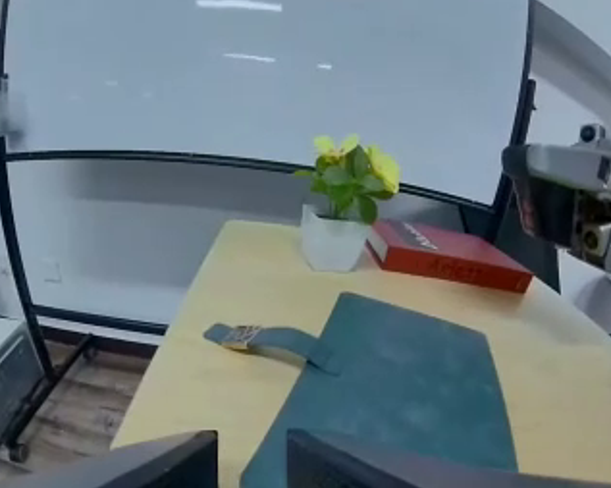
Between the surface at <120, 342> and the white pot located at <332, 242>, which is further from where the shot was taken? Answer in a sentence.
The surface at <120, 342> is the more distant one.
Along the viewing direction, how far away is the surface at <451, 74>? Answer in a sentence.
Its depth is about 57.0 cm.
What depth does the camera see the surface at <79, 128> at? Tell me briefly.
Approximately 51.1 cm.
